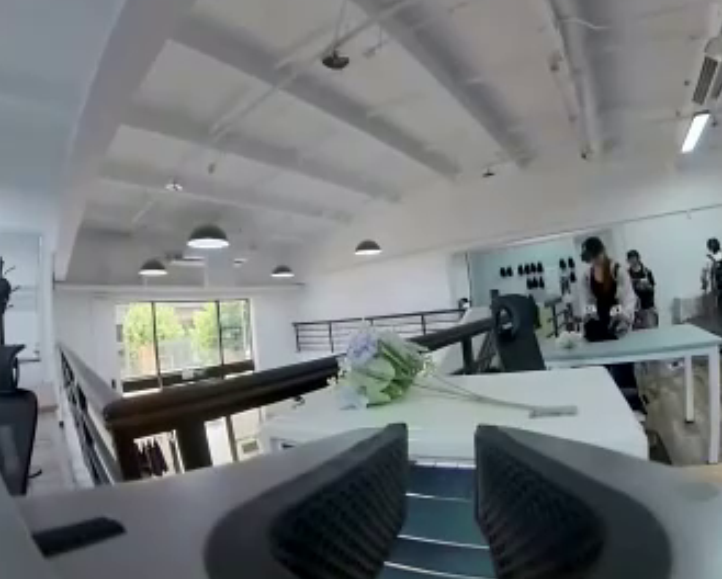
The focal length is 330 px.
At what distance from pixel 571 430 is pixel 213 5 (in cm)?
359.6

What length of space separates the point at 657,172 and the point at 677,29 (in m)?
2.938

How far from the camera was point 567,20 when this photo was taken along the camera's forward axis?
74.95 inches

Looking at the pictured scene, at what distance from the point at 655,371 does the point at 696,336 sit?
2725 mm

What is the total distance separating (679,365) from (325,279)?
23.416 feet

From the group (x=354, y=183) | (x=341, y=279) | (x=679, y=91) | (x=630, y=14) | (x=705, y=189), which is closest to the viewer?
(x=630, y=14)

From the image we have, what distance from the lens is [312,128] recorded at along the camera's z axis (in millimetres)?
4532

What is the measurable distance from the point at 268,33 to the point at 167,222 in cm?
536.4

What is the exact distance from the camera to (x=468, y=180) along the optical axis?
19.589 ft

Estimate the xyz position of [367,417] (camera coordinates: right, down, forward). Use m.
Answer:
(0.004, 0.151, 0.382)

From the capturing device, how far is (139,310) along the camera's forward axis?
7.206 m

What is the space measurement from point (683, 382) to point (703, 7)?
398.0 cm

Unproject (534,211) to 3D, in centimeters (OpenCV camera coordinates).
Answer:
(307.7, -140.9, 525.7)

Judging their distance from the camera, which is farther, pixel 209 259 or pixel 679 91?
pixel 209 259

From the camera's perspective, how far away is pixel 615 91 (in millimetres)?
2880

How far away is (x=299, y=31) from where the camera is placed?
8.868 feet

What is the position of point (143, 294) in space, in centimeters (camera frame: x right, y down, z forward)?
(-480.6, 16.7, 701.8)

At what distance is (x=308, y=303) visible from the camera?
27.236 ft

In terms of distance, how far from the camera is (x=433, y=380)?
0.456m

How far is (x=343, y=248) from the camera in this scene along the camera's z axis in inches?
306.85

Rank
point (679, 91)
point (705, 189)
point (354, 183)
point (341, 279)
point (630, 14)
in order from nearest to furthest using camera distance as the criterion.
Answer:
point (630, 14)
point (679, 91)
point (705, 189)
point (354, 183)
point (341, 279)

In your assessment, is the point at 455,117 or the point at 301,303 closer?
the point at 455,117

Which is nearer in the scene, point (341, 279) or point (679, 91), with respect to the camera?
point (679, 91)
